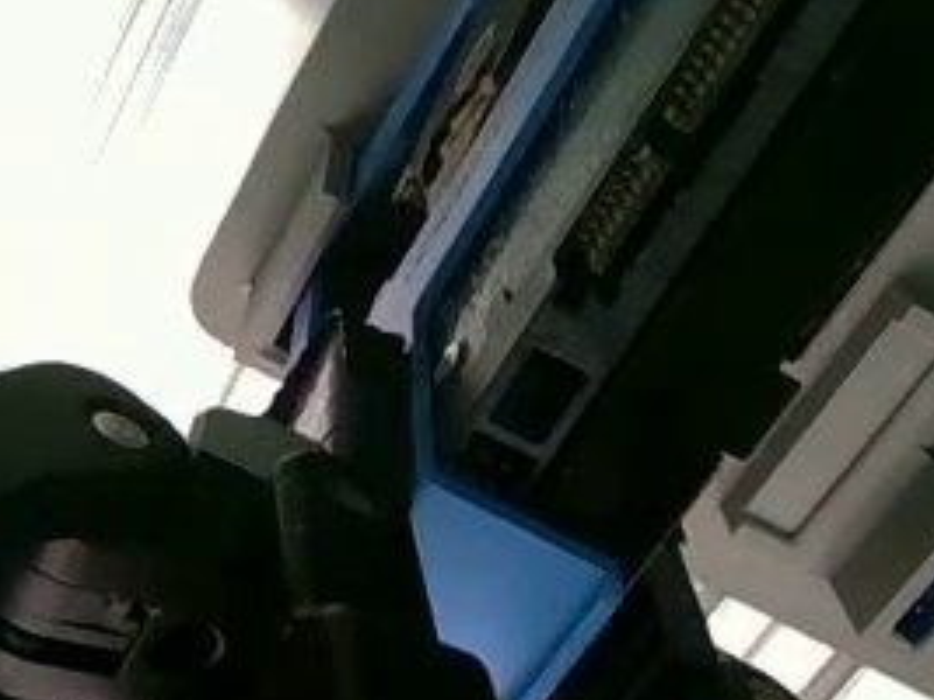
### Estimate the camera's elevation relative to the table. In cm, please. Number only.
27

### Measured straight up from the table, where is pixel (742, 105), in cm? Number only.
16

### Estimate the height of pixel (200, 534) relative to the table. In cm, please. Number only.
17

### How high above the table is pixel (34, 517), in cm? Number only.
18

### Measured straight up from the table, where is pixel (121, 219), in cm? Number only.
0

